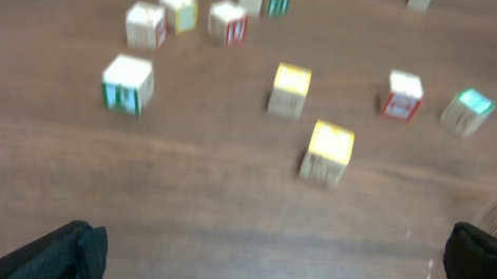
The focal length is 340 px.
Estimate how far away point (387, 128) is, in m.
0.321
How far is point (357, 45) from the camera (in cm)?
42.9
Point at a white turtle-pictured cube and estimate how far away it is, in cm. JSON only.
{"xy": [178, 0], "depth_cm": 37.0}
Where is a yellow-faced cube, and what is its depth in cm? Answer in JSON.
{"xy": [293, 77], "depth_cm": 30.1}
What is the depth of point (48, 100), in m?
0.273
